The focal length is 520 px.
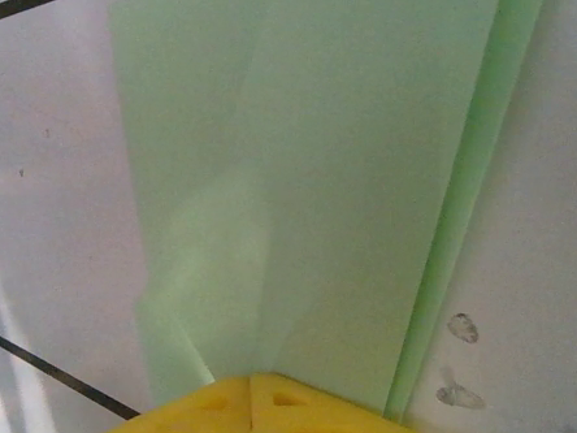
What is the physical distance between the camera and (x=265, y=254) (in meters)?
0.09

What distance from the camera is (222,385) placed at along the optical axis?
8.4 cm

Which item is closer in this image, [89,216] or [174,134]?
[174,134]

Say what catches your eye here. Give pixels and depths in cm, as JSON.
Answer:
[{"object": "green paper", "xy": [343, 130], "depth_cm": 7.6}]

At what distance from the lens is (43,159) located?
0.13 meters

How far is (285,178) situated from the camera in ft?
0.27

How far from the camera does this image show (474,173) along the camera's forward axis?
0.217ft

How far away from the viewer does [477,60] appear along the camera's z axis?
2.51 inches

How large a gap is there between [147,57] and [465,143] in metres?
0.06

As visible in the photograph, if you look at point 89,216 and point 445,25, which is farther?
point 89,216

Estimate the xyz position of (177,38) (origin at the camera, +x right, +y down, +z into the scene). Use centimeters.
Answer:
(-2.0, -3.3, 9.2)

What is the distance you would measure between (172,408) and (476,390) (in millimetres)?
43

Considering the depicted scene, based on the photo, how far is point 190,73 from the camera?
9.2cm

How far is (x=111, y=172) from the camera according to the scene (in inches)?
4.33

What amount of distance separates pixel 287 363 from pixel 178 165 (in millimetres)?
42

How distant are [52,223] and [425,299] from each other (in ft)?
0.32

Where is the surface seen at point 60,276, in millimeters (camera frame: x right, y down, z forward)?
(-60, 16, 131)

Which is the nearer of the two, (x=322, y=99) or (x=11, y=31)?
(x=322, y=99)
